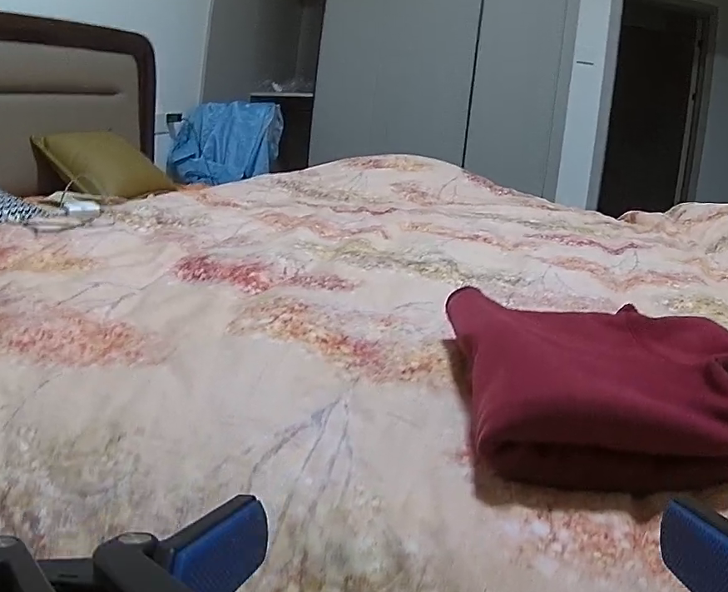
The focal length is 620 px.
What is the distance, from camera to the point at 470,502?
321 mm

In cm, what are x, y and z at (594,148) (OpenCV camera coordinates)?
(115.3, -77.5, 295.2)

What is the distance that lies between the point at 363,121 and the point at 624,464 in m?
3.047

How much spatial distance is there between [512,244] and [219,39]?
8.189 feet

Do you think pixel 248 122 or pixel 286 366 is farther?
pixel 248 122

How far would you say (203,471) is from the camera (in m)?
0.339

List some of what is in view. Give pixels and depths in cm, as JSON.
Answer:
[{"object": "peach floral quilt", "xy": [124, 373], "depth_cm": 43.8}, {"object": "folded dark-red fleece garment", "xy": [612, 395], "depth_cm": 33.1}]

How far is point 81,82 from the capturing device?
1.872 m

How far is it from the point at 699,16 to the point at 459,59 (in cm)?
226.5

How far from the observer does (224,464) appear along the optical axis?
34.6cm

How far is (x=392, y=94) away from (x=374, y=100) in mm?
97

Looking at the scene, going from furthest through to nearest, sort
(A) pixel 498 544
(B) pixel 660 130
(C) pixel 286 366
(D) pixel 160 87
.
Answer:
(B) pixel 660 130 → (D) pixel 160 87 → (C) pixel 286 366 → (A) pixel 498 544

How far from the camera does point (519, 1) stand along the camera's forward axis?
9.343 ft

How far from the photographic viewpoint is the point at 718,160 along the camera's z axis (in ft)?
12.406

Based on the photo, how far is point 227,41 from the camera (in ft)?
10.142

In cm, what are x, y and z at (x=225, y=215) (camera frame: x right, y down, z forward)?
(-26.0, -15.2, 113.3)

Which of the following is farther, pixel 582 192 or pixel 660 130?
pixel 660 130

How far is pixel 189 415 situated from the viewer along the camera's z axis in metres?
0.386
